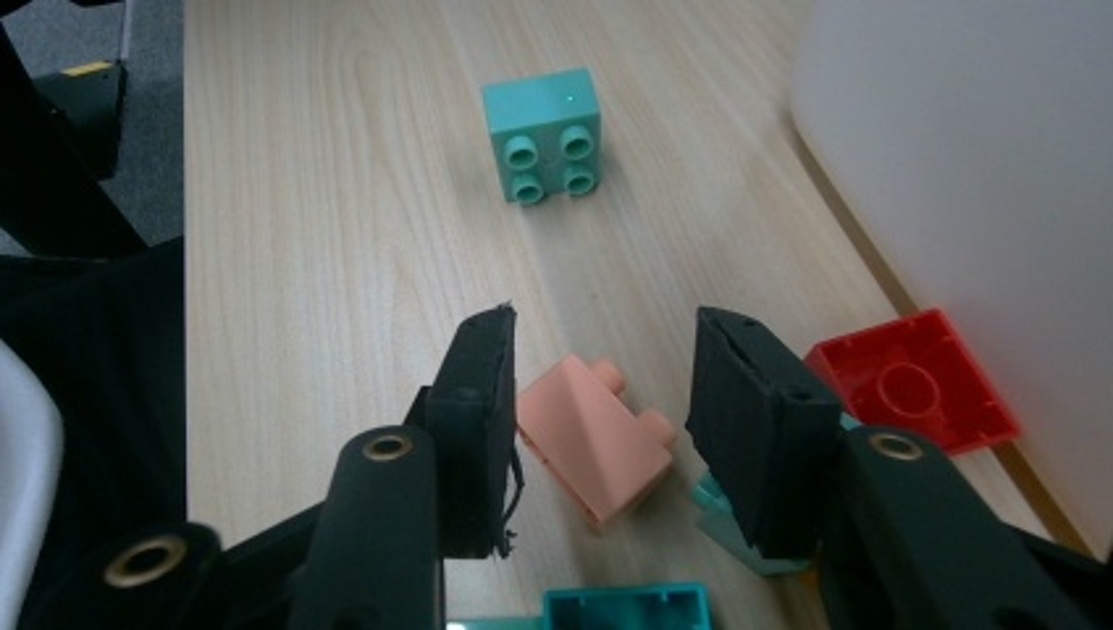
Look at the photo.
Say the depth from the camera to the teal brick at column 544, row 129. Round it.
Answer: 6 inches
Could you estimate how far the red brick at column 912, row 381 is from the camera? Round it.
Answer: 5 inches
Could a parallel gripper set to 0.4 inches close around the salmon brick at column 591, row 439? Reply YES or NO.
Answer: NO
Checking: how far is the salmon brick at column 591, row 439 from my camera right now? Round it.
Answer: 5 inches
